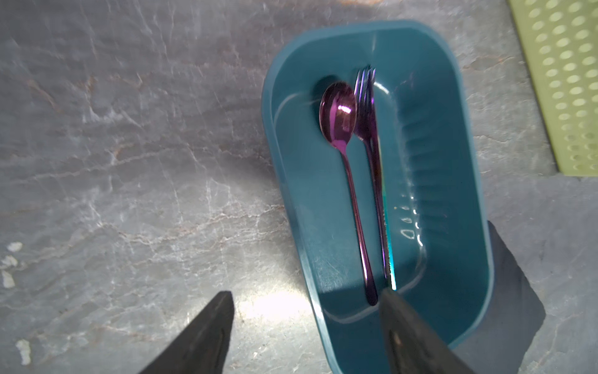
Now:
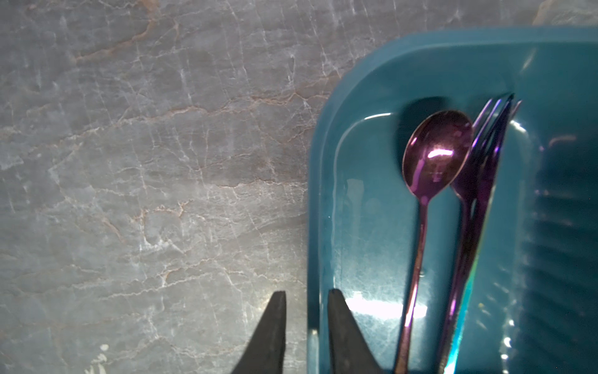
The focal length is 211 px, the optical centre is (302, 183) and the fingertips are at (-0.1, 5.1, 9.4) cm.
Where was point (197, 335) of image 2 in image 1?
[154, 217]
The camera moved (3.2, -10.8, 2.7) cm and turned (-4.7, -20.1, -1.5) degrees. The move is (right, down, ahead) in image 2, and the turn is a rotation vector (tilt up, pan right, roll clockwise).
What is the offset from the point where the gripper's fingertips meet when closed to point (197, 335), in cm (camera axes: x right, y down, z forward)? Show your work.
Same point in image 1: (154, 217)
Lens distortion: small
With the camera's turn undone = (154, 217) rotated by (4.7, 20.1, 1.5) degrees = (246, 193)
Shift in y = 193 - 335 = -142 px
Pixels from centre = 193 - 183 = 10 px
Depth = (focal length * move down - pixels from centre * move ahead) / shift = (211 * (-10.8) - 10 * 2.7) / (-142) = (-2278.8 - 27) / (-142) = -2305.8 / (-142) = 16.2 cm
Right of the camera ~ -8.1 cm
Down from the camera ~ 10.9 cm
From the fingertips = (right, down, depth) - fingertips = (-8.1, 10.9, 16.2) - (-0.1, 5.1, 9.4) = (-8.0, 5.8, 6.8) cm
Between the fingers? no
